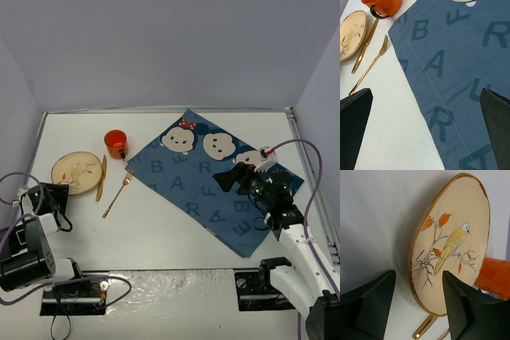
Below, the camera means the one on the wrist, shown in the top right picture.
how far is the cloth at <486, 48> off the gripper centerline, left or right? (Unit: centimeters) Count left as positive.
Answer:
-11.1
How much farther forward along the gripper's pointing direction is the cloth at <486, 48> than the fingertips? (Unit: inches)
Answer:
6.2
